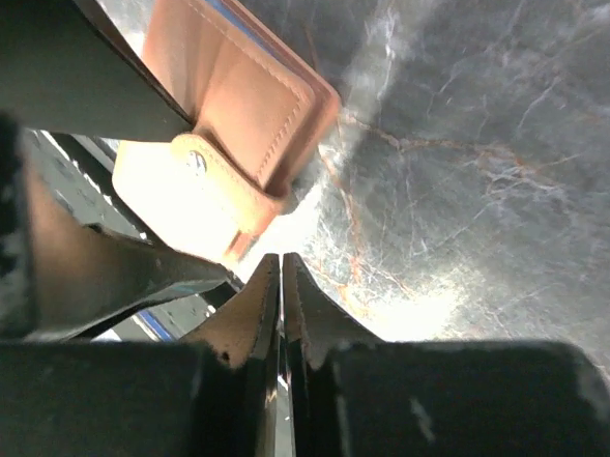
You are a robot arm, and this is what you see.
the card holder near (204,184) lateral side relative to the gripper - left
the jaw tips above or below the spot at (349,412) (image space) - above
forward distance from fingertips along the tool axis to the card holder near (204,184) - 3 cm
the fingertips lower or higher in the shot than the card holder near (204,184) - lower
